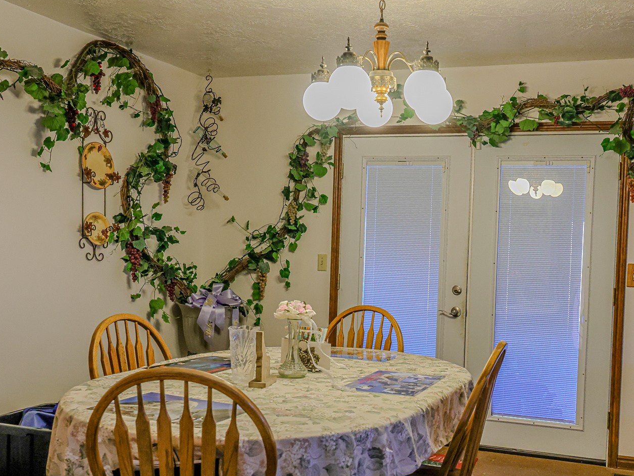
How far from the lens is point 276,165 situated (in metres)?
4.52

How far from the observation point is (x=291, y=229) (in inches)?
174

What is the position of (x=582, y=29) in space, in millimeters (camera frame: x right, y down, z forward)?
(1249, -980, 3263)

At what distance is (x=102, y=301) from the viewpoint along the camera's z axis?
3940 millimetres

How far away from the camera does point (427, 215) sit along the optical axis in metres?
4.14

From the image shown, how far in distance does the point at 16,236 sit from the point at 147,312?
103 cm

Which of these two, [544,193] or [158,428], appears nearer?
[158,428]

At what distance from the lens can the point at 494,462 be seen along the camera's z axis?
376cm

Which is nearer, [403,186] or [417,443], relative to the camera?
[417,443]

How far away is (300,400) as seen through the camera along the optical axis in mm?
2152

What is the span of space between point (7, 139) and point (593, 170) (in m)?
2.95

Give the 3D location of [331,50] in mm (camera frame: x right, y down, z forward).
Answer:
(86, -1010, 3877)

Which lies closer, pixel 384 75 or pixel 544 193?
pixel 384 75

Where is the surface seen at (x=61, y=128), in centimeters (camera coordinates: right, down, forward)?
(-121, -52, 354)

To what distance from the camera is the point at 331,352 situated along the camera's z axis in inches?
116

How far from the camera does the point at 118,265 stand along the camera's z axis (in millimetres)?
4052

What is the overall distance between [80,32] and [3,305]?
4.68 ft

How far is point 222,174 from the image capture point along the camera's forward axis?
184 inches

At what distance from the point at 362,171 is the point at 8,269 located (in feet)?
6.57

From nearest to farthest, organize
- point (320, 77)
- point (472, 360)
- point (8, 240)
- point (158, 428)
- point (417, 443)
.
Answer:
point (158, 428) → point (417, 443) → point (320, 77) → point (8, 240) → point (472, 360)

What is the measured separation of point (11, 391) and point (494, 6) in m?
2.81

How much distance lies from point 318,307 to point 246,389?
212 centimetres

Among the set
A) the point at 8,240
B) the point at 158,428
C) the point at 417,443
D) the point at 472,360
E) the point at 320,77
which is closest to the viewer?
the point at 158,428
